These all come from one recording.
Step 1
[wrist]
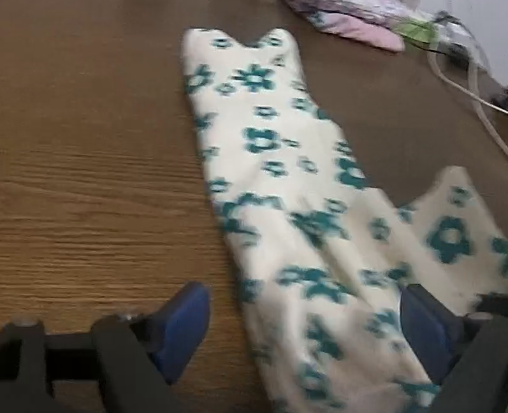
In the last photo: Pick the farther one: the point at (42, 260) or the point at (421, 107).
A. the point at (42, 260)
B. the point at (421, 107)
B. the point at (421, 107)

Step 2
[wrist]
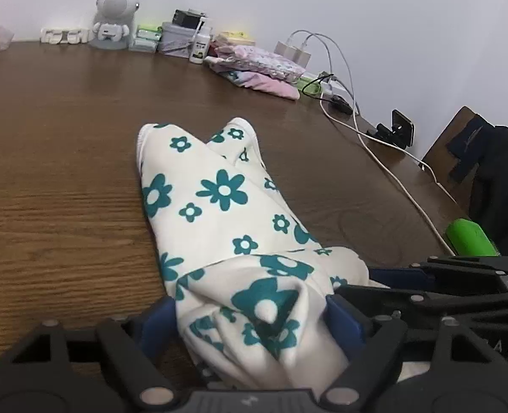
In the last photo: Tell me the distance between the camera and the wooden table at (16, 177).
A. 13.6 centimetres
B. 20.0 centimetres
B. 20.0 centimetres

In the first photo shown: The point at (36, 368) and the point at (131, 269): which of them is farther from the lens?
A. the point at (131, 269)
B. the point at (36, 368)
A. the point at (131, 269)

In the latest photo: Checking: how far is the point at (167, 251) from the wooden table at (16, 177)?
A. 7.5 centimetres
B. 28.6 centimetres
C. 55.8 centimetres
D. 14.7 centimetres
D. 14.7 centimetres

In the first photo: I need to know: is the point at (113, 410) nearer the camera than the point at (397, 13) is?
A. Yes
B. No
A. Yes

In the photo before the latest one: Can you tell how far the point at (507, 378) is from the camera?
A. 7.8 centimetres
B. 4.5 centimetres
A. 7.8 centimetres

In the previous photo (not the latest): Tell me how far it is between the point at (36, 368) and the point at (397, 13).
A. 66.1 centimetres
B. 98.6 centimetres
A. 66.1 centimetres

